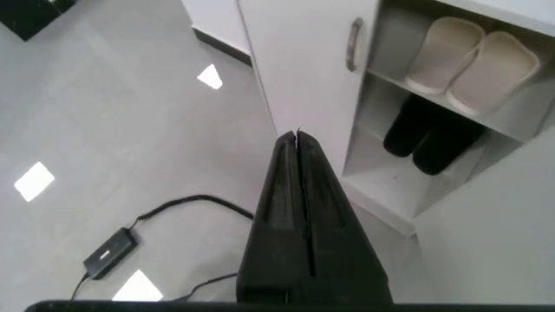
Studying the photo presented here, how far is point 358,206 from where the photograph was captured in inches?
36.52

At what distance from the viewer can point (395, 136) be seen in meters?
0.706

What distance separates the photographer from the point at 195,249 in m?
1.002

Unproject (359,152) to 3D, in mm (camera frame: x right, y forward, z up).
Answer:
(269, 905, 5)

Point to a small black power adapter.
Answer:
[109,254]

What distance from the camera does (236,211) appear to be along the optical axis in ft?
3.336

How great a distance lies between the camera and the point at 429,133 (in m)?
0.689

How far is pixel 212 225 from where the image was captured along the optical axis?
1.019m

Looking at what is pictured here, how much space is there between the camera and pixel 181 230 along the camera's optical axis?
103.3cm

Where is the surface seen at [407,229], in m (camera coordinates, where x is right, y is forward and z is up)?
(0.413, 0.882, -0.237)

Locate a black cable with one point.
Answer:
(171, 204)

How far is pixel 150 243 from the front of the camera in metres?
1.039
